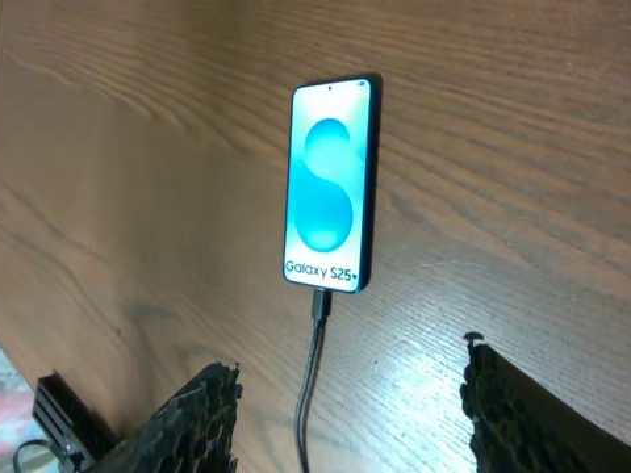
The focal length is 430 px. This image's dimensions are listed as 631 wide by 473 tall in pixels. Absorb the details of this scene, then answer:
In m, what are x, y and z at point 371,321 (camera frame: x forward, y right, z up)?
(0.315, 0.042, -0.063)

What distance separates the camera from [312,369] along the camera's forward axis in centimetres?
34.7

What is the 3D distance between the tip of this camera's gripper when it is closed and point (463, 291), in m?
0.202

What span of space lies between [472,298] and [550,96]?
13.1 cm

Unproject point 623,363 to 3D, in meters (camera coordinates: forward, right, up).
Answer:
(0.224, 0.169, -0.070)

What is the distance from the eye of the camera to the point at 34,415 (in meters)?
0.601

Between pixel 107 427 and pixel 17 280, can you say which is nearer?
pixel 107 427

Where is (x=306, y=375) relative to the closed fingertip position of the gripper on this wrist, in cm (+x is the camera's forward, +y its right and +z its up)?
(25.3, -1.1, -7.8)

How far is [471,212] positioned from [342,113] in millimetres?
119

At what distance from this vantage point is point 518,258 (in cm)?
25.4

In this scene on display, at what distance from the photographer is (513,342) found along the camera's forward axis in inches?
10.12

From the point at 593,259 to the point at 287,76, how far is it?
0.864ft

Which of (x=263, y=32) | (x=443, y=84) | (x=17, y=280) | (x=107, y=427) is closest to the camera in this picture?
(x=443, y=84)

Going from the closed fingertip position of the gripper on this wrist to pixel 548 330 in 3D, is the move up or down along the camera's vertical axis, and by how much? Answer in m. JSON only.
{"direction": "down", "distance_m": 0.021}

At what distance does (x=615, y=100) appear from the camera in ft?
0.733

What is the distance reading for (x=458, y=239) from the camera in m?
0.276

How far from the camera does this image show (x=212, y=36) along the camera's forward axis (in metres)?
0.409

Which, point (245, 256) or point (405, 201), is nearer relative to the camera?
point (405, 201)

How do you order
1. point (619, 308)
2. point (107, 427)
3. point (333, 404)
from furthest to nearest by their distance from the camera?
1. point (107, 427)
2. point (333, 404)
3. point (619, 308)

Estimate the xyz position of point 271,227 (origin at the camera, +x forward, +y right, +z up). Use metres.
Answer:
(0.370, -0.037, 0.007)

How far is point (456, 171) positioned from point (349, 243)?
0.301 ft

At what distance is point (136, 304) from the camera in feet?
1.612

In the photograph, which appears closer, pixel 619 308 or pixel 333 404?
pixel 619 308

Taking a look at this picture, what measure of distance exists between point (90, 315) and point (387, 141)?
449 millimetres

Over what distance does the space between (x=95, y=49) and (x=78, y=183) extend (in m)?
0.167

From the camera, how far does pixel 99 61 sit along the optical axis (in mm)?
526

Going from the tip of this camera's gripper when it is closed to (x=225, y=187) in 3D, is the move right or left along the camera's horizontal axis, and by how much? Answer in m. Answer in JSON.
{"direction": "left", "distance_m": 0.088}
